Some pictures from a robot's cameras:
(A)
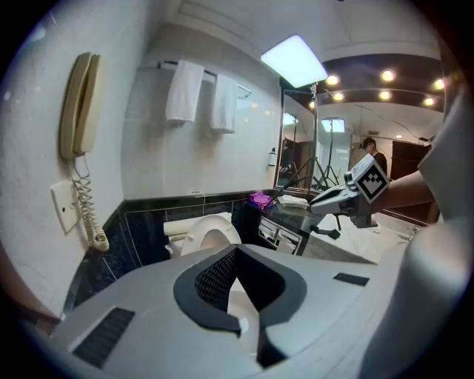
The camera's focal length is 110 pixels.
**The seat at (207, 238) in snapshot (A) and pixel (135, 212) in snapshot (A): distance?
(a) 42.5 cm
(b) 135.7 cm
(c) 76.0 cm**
a

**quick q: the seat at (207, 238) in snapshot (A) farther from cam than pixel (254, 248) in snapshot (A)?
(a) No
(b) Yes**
b

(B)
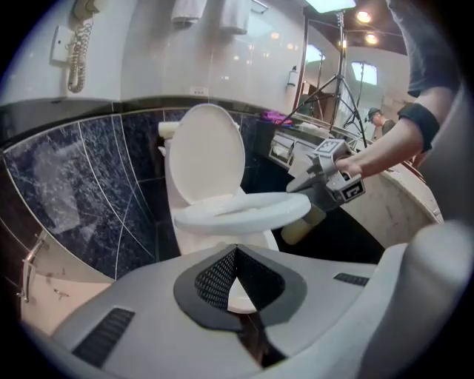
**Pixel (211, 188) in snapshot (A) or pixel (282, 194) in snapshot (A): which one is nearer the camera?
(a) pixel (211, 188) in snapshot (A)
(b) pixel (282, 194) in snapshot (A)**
a

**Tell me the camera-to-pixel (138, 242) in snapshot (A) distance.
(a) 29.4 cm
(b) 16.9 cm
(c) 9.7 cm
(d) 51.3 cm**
d

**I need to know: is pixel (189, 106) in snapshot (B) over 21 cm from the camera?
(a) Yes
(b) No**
a

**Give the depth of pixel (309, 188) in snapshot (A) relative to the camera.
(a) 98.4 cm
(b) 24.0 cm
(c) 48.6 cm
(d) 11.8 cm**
a

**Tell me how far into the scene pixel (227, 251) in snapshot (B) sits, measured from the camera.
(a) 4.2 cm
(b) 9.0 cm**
b

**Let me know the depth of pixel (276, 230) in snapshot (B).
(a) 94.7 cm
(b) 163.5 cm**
a

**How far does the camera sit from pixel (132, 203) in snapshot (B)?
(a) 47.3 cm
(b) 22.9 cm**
a

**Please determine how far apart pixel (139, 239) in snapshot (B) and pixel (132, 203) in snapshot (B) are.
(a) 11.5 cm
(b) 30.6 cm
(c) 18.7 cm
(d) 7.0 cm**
c

